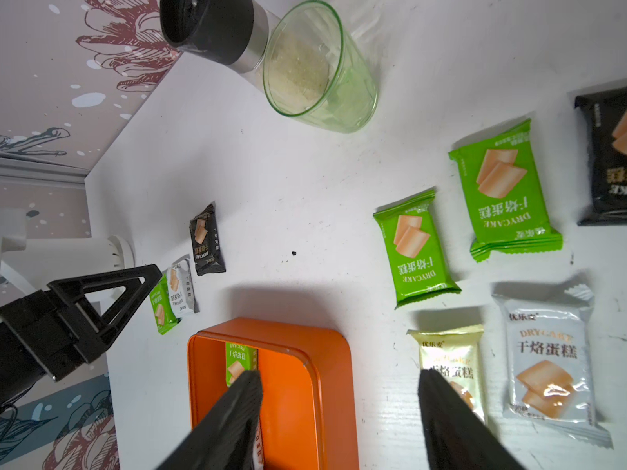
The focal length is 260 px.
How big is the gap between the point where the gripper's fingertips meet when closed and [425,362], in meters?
0.14

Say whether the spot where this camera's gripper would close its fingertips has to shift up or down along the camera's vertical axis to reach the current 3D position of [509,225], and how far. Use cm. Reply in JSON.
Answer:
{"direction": "up", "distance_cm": 5.6}

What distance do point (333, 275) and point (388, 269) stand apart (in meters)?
0.06

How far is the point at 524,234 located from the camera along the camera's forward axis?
0.527 feet

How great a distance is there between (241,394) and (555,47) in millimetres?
255

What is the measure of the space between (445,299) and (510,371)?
0.193 feet

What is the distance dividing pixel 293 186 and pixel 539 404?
0.866 feet

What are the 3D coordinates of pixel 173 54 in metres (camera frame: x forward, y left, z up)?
(0.458, 0.231, 0.280)

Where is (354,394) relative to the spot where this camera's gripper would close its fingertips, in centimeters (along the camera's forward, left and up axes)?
(15.9, -3.2, -9.4)

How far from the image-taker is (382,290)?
0.24 m

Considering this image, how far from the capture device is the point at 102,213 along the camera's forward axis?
622 millimetres

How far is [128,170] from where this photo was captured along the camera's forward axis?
21.36 inches

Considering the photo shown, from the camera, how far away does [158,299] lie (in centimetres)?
44.7

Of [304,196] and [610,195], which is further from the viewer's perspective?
[304,196]

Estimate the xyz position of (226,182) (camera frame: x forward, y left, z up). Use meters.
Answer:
(0.365, 0.115, 0.066)

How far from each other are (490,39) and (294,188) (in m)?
0.21

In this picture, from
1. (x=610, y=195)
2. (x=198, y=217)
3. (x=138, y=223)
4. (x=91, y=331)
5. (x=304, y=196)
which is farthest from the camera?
(x=138, y=223)

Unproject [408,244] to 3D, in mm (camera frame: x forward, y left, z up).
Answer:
(206, -77, -7)

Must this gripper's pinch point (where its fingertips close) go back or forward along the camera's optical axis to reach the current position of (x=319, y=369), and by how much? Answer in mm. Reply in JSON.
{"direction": "forward", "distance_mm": 121}

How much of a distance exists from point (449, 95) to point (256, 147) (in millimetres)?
218

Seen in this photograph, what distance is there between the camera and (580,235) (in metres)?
0.15

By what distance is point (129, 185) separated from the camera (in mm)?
540

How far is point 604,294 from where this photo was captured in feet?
0.49

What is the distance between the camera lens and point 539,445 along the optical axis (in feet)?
0.56

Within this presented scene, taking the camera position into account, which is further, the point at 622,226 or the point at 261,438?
the point at 261,438

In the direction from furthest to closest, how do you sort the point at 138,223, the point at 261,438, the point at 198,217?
the point at 138,223
the point at 198,217
the point at 261,438

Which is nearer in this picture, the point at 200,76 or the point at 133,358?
the point at 200,76
